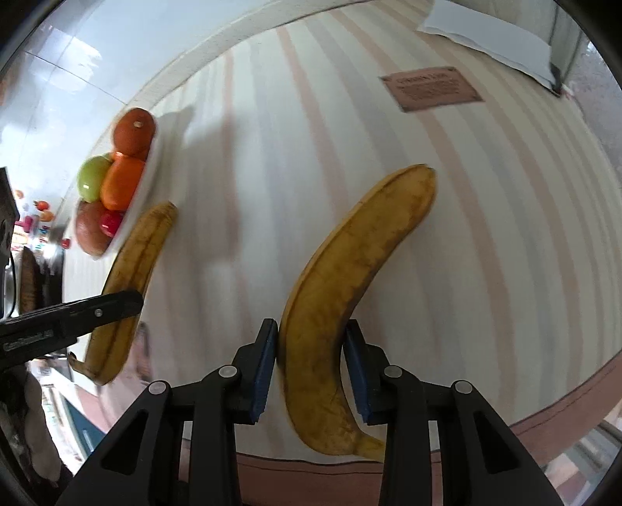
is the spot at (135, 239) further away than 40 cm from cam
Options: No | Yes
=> No
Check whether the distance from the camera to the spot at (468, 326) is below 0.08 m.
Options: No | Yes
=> No
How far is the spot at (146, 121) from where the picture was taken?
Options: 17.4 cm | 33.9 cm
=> 17.4 cm
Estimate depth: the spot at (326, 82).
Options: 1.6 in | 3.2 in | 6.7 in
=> 6.7 in
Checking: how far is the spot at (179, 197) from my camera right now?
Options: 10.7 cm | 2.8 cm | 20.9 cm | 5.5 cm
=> 20.9 cm
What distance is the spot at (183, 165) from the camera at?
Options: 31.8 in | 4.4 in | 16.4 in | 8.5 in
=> 8.5 in
